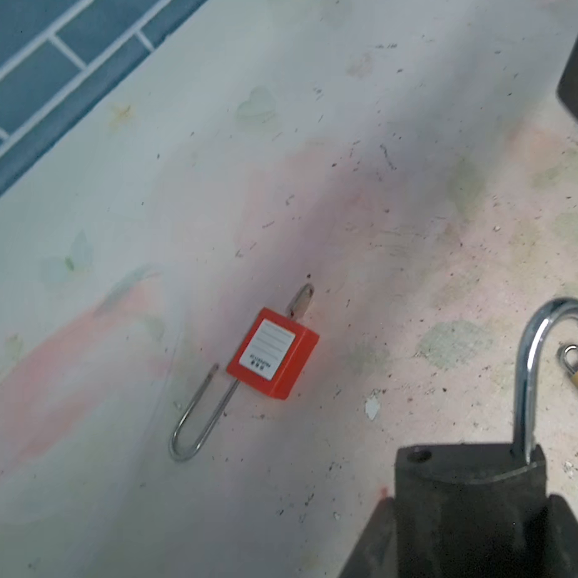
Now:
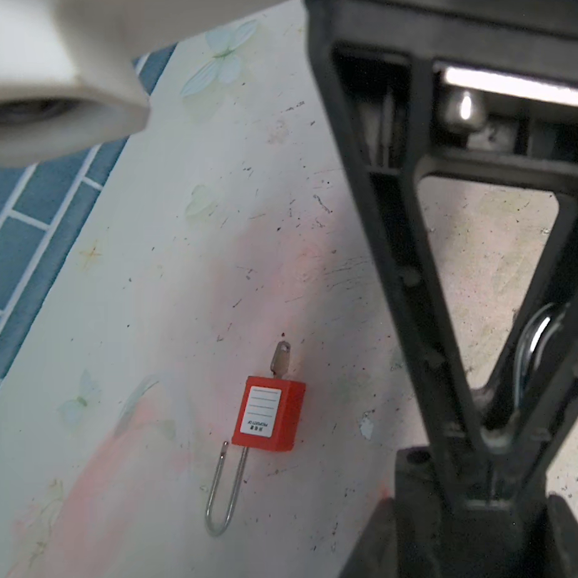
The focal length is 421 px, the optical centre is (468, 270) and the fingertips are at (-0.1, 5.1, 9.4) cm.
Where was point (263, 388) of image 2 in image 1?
[276, 325]
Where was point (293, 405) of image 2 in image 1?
[301, 354]
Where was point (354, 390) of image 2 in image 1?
[369, 362]
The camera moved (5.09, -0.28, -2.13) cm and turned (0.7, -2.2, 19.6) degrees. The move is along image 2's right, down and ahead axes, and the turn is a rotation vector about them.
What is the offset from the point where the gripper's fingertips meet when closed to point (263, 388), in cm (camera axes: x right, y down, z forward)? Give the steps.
In image 1: (276, 325)
Lens distortion: small
Corrected for the turn = (276, 325) rotated by (-0.7, 2.2, -19.6) degrees = (324, 387)
Disparity in x = 324 - 263 = 61 px
Pixels from centre = 324 - 468 = -144 px
Depth = (focal length × move right - pixels from centre × move ahead) / disparity = (421 × 5.09 - (-144) × (-2.13)) / 61 = (2142.89 - 306.72) / 61 = 1836.17 / 61 = 30.1 cm
Right of the camera ≈ -14.6 cm
Down from the camera ≈ 7.7 cm
Offset = (right, down, depth) - fingertips = (-14.6, 7.7, 30.1) - (-0.1, 5.1, 9.4) = (-14.5, 2.6, 20.7) cm
Would closing now pinch that exact spot? no
